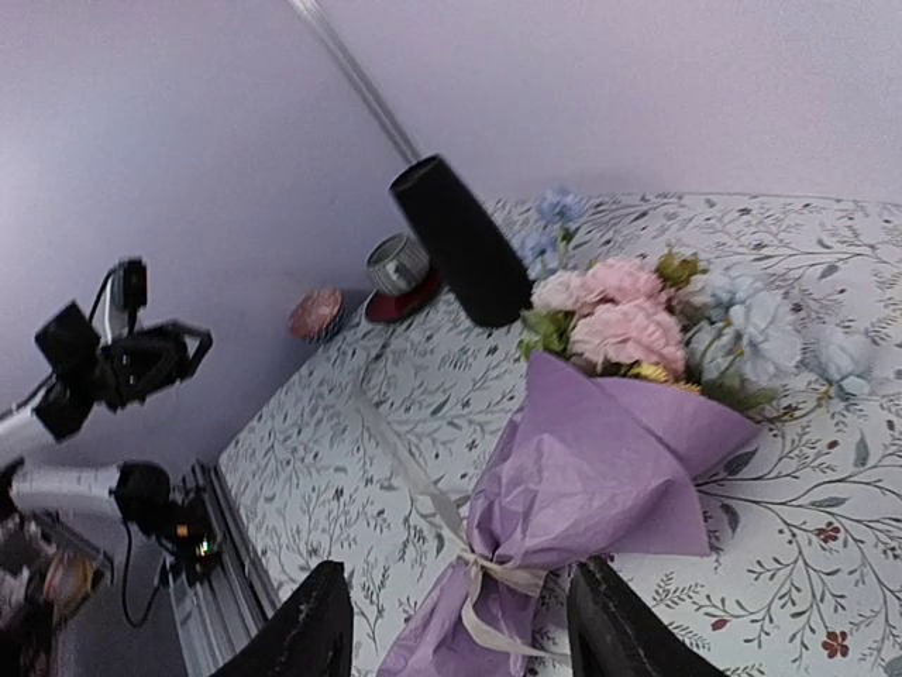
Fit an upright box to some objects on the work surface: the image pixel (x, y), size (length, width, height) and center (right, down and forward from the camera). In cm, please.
1. blue flower: [843, 360]; [5.7, 4.7, 3.0]; [30.2, 1.8, 28.7] cm
2. blue flower: [771, 347]; [4.7, 4.0, 8.9]; [23.4, 1.7, 29.9] cm

